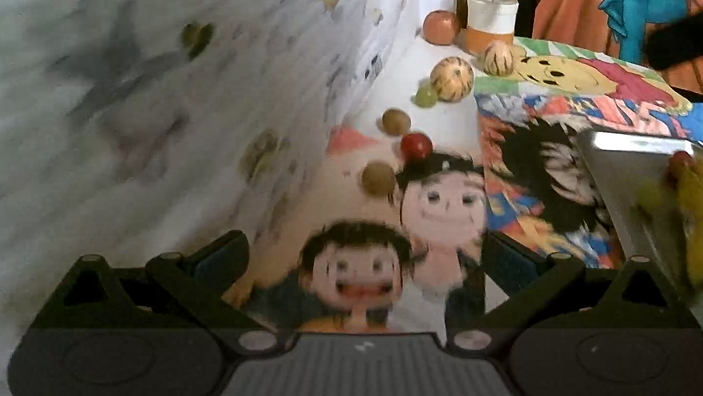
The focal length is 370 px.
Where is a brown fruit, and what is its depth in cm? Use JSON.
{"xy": [439, 26], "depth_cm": 57.5}
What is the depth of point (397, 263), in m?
0.233
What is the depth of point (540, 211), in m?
0.267
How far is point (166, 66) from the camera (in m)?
0.119
